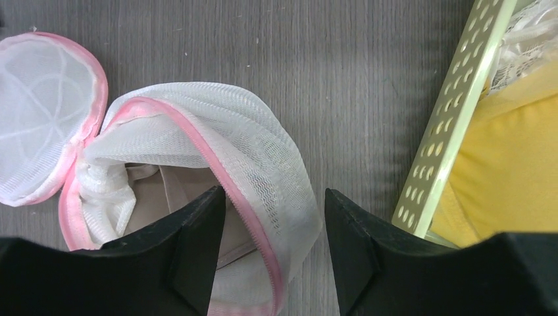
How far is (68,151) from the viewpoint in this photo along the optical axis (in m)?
0.222

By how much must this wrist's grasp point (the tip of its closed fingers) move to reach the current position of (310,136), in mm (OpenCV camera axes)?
(28, -36, 80)

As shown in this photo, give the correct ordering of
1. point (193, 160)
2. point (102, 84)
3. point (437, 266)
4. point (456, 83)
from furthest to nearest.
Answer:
point (102, 84) > point (456, 83) > point (193, 160) > point (437, 266)

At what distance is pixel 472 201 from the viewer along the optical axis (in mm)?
181

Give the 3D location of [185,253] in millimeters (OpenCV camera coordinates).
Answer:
(-28, 28, 86)

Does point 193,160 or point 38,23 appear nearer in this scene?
point 193,160

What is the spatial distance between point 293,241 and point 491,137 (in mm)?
139

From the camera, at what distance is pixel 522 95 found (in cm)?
16.3

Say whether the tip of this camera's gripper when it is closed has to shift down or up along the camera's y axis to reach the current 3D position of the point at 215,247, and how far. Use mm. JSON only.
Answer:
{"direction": "down", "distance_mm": 21}

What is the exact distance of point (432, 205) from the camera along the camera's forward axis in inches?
5.39

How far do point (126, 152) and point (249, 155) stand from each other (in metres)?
0.076

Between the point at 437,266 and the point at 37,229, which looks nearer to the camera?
the point at 437,266

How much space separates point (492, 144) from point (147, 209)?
235 millimetres

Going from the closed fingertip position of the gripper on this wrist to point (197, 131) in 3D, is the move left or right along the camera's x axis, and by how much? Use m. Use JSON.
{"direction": "left", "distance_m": 0.035}

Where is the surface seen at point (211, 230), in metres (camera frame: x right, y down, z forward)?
(-0.028, 0.029, 0.119)

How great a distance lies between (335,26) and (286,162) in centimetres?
13.3

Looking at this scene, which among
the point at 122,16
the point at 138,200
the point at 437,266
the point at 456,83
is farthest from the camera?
the point at 122,16

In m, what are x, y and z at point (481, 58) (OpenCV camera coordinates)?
(0.097, -0.048, 0.135)

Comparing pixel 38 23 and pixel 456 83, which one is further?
pixel 38 23

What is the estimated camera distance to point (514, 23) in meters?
0.189

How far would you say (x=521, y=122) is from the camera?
0.166 meters

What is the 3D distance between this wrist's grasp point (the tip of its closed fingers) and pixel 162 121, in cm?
7.9

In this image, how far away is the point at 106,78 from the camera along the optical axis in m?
0.260

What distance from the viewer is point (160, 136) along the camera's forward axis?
162mm

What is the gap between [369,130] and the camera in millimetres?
222

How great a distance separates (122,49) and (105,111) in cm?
5.9

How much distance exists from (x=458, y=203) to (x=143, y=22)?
11.52 inches
